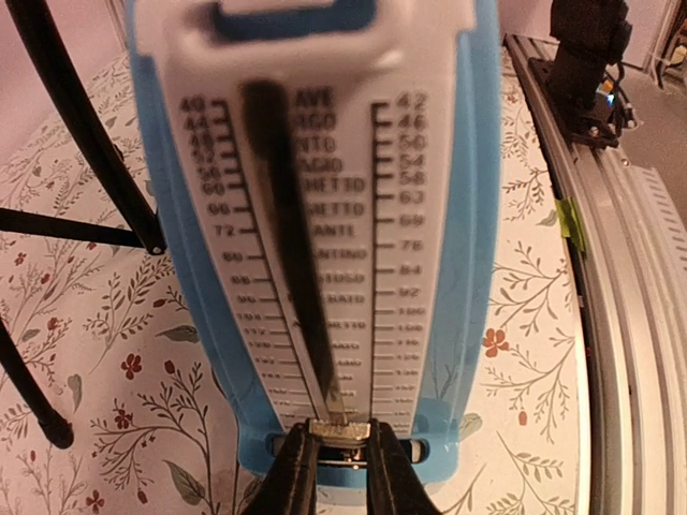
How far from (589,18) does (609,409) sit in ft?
1.154

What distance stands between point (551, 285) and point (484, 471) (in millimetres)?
131

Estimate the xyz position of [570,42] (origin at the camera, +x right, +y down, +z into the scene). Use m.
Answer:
(0.248, -0.227, 0.296)

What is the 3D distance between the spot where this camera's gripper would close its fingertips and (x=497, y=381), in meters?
0.131

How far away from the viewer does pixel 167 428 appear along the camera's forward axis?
0.180 m

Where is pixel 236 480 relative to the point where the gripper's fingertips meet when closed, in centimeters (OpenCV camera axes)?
(-5.5, 6.9, 6.9)

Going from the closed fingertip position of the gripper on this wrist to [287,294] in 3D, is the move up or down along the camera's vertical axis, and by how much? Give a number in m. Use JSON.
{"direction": "up", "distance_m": 0.045}

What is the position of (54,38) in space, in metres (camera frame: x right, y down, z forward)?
(-0.138, -0.103, 0.118)

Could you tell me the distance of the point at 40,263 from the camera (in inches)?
10.18

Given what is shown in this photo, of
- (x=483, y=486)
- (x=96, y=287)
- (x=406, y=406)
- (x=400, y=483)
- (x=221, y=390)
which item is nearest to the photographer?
(x=400, y=483)

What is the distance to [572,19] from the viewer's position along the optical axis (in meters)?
0.270

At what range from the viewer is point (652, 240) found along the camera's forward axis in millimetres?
235

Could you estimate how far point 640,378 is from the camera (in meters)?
0.173

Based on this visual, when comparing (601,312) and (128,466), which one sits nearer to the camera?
(128,466)

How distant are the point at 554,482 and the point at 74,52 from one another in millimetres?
839

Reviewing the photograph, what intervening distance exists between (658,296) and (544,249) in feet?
0.348

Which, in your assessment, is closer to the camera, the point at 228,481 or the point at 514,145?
the point at 228,481

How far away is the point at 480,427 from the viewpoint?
0.567 feet

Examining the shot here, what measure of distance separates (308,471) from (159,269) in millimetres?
221

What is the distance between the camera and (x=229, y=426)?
18.1 centimetres

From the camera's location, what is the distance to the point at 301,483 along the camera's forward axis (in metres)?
0.064

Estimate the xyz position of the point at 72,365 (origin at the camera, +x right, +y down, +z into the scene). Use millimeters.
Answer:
(-189, 80, 202)

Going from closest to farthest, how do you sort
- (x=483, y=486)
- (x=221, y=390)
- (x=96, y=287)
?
1. (x=483, y=486)
2. (x=221, y=390)
3. (x=96, y=287)

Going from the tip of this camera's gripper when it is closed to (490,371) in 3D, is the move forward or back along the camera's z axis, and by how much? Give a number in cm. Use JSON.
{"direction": "forward", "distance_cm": 9.8}

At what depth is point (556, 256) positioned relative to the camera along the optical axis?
23.4 centimetres

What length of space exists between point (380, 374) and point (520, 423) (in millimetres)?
150
